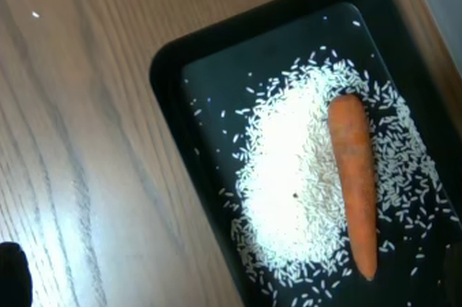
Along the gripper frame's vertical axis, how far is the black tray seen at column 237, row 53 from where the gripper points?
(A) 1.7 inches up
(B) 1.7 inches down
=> (B) 1.7 inches down
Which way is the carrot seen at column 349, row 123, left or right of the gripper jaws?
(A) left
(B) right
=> (B) right
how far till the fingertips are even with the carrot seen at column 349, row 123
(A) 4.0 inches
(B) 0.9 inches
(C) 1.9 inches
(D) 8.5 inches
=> (D) 8.5 inches
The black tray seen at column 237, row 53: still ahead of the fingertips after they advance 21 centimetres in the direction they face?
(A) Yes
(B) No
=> (A) Yes
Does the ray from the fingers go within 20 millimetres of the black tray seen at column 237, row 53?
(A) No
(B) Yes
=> (A) No
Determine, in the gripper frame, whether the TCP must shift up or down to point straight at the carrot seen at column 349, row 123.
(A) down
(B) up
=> (A) down
